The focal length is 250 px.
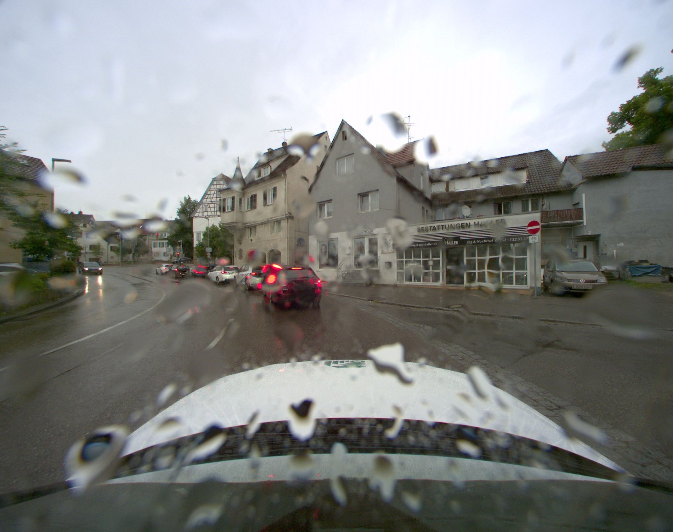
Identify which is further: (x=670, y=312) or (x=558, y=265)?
(x=558, y=265)

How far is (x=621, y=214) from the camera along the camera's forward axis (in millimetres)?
17142

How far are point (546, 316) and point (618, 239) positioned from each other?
16.8m

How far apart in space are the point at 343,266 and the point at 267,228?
998 cm

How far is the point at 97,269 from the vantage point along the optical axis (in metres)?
32.3

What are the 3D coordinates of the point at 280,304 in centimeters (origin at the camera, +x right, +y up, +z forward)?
(-195, -126, 813)

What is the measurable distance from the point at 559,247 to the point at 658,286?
683 centimetres

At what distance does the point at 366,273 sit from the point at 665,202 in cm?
1972

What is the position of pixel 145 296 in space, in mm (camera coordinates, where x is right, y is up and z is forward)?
(-10052, -1631, 12959)

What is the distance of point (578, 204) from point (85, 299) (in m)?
31.9

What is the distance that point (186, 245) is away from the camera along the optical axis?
68.5m

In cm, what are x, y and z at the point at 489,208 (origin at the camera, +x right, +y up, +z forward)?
(1273, 474, 2169)

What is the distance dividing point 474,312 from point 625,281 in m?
15.1

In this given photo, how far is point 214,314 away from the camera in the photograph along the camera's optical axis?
307 inches

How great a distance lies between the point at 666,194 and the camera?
16120 mm

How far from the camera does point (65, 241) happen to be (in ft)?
40.4

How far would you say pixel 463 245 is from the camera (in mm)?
13219

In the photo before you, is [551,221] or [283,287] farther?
[551,221]

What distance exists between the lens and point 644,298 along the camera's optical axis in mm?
10237

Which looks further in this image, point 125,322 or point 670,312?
point 670,312

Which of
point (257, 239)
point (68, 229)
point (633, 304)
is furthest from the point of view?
point (257, 239)

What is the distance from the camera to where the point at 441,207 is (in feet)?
77.4

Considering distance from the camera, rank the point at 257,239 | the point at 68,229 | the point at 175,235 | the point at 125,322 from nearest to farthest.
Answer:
the point at 125,322 < the point at 68,229 < the point at 257,239 < the point at 175,235
